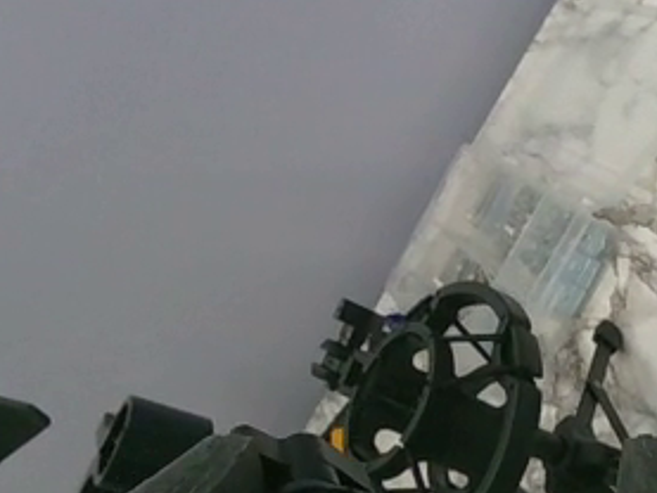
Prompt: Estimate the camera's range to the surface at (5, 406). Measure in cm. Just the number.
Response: 46.5

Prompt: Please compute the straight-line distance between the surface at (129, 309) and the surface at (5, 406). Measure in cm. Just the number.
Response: 38.4

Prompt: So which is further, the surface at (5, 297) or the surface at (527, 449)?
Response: surface at (5, 297)

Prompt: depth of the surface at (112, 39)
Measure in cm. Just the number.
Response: 77.6

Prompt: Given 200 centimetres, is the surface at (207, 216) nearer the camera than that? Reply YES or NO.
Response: YES

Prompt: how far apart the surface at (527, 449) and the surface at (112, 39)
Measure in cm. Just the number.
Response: 60.4

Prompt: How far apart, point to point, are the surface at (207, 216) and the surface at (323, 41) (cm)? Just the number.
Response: 17.9

